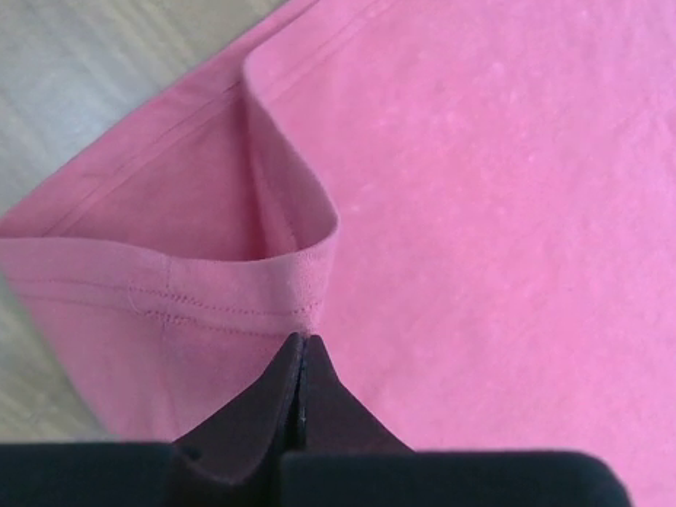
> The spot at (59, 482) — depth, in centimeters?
3.1
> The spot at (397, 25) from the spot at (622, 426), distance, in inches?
10.2
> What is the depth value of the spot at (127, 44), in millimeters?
215
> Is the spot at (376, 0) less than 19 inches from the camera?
Yes
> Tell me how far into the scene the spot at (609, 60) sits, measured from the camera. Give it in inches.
12.3
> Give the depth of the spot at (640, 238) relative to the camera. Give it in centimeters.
33.0
